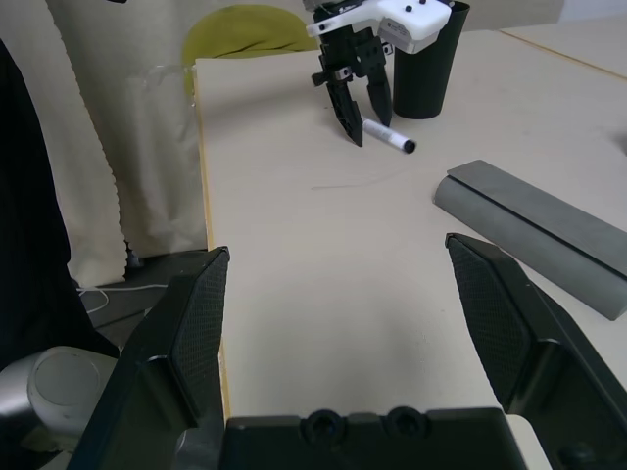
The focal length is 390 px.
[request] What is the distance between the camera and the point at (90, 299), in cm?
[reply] 127.2
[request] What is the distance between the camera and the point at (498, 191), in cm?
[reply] 30.2
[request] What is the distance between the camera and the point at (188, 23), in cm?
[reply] 101.1
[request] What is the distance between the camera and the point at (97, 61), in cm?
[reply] 101.4
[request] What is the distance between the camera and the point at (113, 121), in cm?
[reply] 111.5
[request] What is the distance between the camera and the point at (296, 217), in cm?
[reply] 33.3
